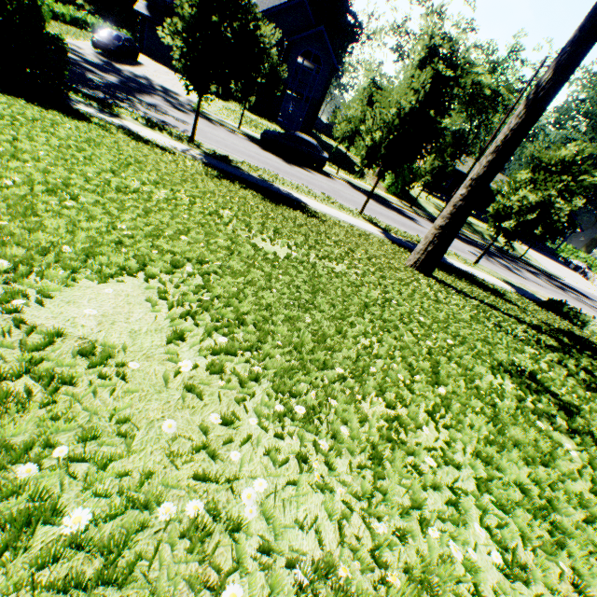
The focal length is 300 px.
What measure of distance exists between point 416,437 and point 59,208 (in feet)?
13.8

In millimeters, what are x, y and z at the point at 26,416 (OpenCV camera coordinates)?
(-1325, 575, 1454)

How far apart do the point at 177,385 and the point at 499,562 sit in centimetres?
217

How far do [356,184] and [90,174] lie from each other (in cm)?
2213

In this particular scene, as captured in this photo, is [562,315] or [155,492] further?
[562,315]

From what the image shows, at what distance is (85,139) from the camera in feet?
21.4

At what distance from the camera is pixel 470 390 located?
3.31 meters

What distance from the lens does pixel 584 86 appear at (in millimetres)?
69438

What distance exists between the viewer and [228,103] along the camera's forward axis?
2956cm

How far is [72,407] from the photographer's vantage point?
1572 mm

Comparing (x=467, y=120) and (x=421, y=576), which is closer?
(x=421, y=576)

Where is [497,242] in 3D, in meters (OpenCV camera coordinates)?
(21.73, -6.16, 32.56)

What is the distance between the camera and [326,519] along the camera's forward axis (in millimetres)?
1593

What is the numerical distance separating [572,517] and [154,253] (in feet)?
14.5

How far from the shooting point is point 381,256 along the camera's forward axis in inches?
337

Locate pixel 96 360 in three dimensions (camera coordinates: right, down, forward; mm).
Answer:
(-1213, 373, 1793)

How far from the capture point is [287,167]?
17703 millimetres

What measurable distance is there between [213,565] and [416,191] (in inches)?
1592

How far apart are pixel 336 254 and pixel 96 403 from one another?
5.79 metres

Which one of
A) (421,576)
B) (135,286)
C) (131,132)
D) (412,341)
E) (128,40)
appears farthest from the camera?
(128,40)

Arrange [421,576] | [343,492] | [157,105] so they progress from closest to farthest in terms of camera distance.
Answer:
1. [421,576]
2. [343,492]
3. [157,105]

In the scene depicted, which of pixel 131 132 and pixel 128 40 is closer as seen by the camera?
pixel 131 132

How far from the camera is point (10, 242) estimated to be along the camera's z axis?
2424 millimetres
